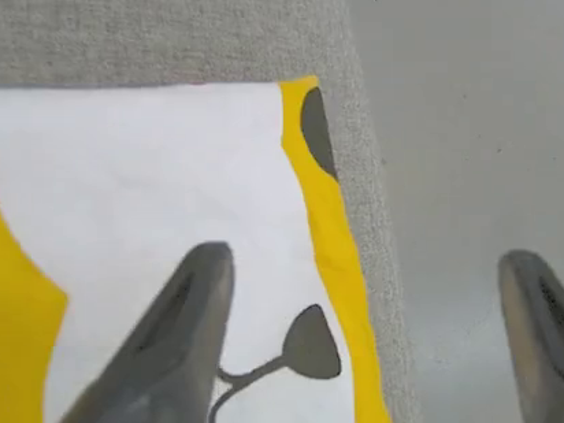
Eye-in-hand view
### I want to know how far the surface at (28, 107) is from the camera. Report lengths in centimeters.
15.7 centimetres

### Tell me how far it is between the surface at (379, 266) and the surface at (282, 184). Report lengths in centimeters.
5.5 centimetres

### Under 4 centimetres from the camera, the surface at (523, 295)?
no

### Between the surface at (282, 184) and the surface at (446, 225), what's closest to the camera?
the surface at (282, 184)

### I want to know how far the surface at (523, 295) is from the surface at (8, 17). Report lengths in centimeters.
13.5 centimetres

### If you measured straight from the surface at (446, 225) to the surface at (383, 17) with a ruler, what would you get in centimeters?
22.9 centimetres

